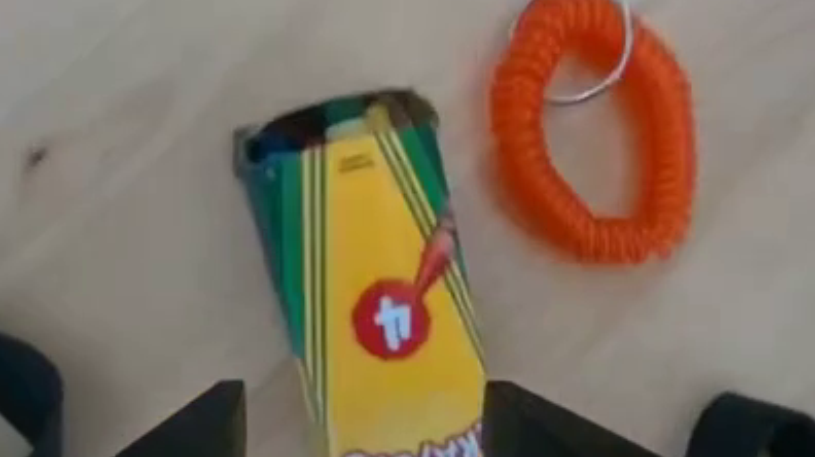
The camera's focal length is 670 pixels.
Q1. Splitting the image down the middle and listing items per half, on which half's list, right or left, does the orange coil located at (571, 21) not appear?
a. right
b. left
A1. b.

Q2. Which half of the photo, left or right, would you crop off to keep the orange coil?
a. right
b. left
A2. b.

